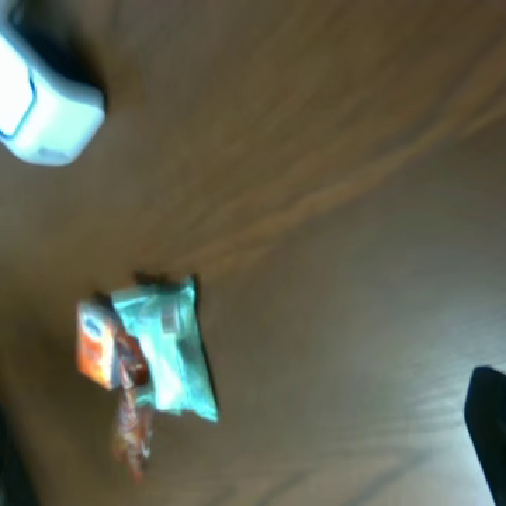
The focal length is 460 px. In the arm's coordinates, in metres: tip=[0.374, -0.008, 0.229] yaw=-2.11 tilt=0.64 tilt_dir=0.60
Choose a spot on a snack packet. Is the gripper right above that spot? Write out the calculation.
Snack packet: at (156, 308)
Where the gripper would land: (436, 251)
Error right in the image ≈ -0.215 m
Error up in the image ≈ -0.069 m
Image right, in the arm's axes = (cos(yaw), sin(yaw)) = (cos(-2.11), sin(-2.11)) = (-0.513, -0.858)
Image up, in the arm's axes = (-sin(yaw), cos(yaw)) = (0.858, -0.513)
Move = error right · image right + error up · image up = -0.215 · (-0.513, -0.858) + (-0.069) · (0.858, -0.513) = (0.051, 0.220) m
Target = tip + move = (0.374, -0.008) + (0.051, 0.220) = (0.425, 0.212) m
Length of the move = √(0.051² + 0.220²) = 0.226 m
Lined up (within 0.02 m)? 0.226 ≥ 0.02, so no
